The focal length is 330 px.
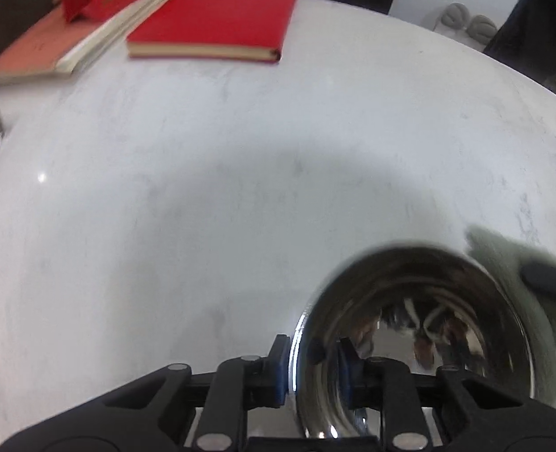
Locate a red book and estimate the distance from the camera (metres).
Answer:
(216, 23), 0.322 metres

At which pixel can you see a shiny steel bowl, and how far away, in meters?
(415, 330), 0.153 meters

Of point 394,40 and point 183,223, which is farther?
point 394,40

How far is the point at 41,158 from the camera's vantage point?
0.237 metres

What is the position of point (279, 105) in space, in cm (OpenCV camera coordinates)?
(-0.1, -10.7, 28.3)

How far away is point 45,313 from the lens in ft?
0.570

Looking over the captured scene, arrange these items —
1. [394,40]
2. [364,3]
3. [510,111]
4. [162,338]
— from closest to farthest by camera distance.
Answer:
[162,338] → [510,111] → [394,40] → [364,3]

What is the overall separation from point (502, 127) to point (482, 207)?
0.516 feet

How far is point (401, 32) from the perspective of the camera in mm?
412

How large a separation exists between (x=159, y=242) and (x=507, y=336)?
0.208 meters

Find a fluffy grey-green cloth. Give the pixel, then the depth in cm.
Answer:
[504,256], 13.0 cm

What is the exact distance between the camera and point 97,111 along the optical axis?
0.268 m

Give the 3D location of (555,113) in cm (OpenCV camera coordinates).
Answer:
(45.2, -21.2, 39.0)

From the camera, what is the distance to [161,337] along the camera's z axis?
0.176m

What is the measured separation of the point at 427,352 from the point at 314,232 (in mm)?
106

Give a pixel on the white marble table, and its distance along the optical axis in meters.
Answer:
(216,184), 0.233 meters

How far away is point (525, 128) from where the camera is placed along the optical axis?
335mm

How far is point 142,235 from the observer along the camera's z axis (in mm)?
208

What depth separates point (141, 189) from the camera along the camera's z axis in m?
0.226

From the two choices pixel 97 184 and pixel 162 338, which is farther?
pixel 97 184

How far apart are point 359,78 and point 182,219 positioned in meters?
0.237
